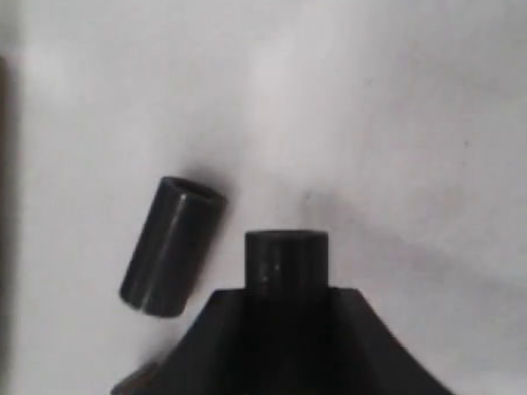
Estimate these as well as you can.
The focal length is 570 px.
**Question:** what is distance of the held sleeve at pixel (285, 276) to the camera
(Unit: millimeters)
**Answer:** 108 mm

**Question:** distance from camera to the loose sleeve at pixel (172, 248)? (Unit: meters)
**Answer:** 0.133 m

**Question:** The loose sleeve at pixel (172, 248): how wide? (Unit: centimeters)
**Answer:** 1.7 cm

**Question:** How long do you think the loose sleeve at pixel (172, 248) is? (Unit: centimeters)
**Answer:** 3.4 cm

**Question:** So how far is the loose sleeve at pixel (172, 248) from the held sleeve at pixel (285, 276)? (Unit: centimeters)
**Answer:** 3.6 cm

